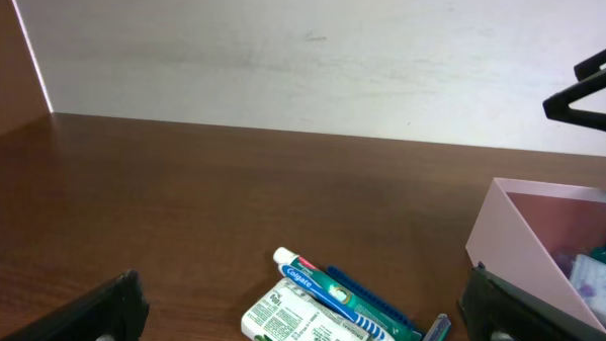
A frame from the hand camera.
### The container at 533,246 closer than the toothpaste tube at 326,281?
yes

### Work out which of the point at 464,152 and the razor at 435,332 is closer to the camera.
the razor at 435,332

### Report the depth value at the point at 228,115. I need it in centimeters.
62.8 centimeters

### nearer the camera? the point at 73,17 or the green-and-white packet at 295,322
the green-and-white packet at 295,322

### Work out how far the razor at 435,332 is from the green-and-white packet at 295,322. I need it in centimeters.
11.4 centimeters

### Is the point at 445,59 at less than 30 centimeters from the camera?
no

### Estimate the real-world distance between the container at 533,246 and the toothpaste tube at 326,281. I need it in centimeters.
16.6 centimeters

